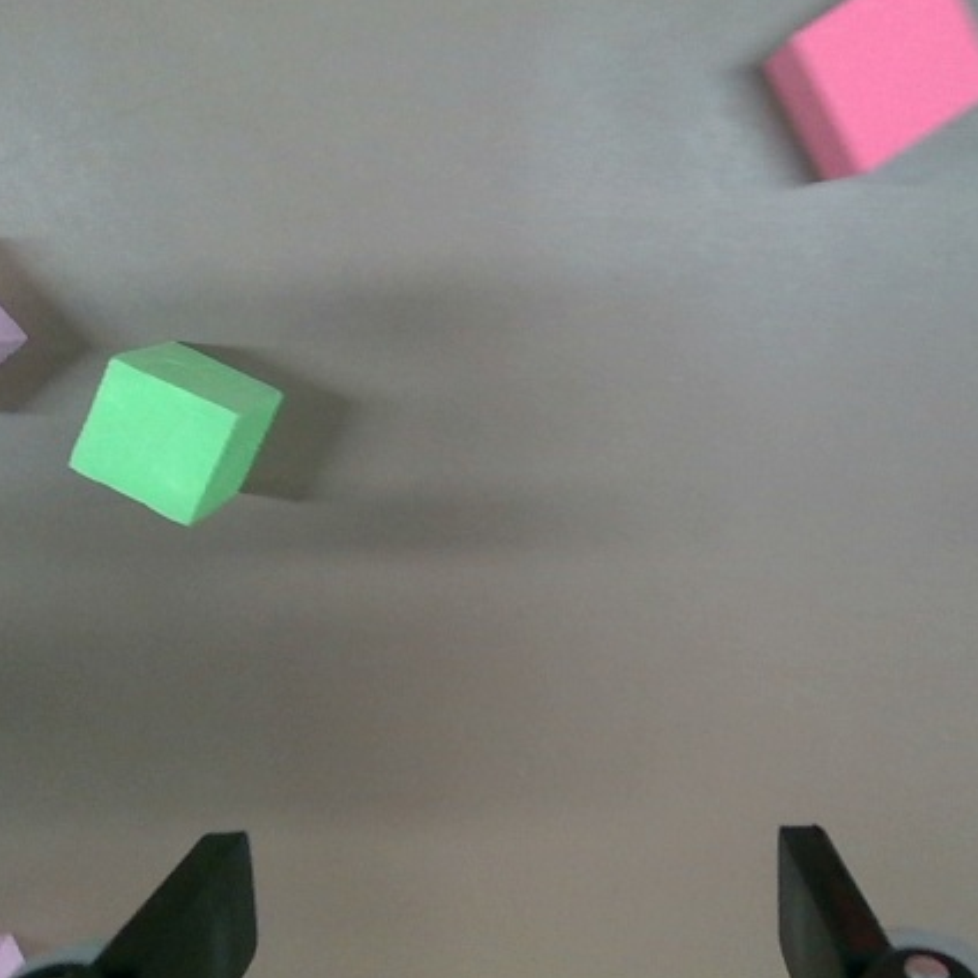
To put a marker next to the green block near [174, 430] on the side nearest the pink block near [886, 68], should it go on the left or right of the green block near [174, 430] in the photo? right
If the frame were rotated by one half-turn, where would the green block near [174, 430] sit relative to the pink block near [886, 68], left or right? right
